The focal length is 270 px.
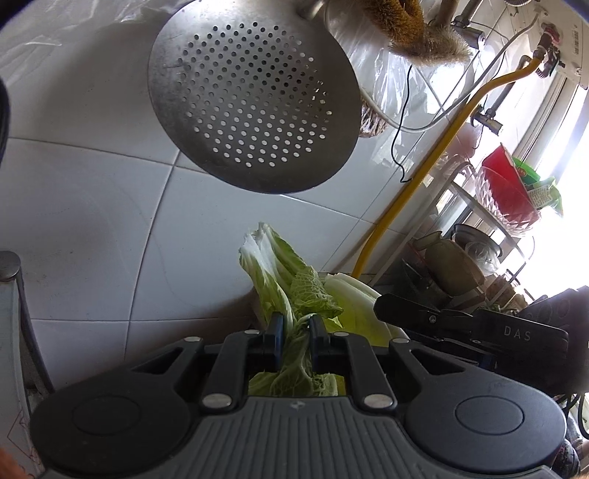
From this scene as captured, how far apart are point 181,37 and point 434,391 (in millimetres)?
218

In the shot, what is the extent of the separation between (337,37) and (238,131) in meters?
0.135

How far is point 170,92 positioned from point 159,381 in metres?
0.155

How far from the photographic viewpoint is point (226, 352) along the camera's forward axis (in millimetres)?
83

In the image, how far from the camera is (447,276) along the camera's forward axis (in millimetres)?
599

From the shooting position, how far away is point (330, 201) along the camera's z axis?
394 millimetres

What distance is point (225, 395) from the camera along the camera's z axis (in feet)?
0.199

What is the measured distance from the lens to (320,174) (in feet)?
0.645

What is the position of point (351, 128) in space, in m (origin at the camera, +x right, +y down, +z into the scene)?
(0.045, -0.102, 0.212)

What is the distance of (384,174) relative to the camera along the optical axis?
0.415 metres

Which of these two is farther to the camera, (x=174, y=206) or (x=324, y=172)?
(x=174, y=206)

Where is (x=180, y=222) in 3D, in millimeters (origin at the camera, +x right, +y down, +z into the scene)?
(-128, -30, 281)

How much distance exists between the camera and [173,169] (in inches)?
9.27

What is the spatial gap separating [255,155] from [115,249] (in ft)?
0.642

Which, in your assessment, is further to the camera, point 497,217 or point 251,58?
point 497,217

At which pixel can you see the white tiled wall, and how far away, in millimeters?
[92, 206], 207 millimeters

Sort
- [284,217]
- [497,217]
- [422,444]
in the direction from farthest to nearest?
[497,217] > [284,217] > [422,444]

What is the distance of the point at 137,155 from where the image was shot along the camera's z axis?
20.4 centimetres
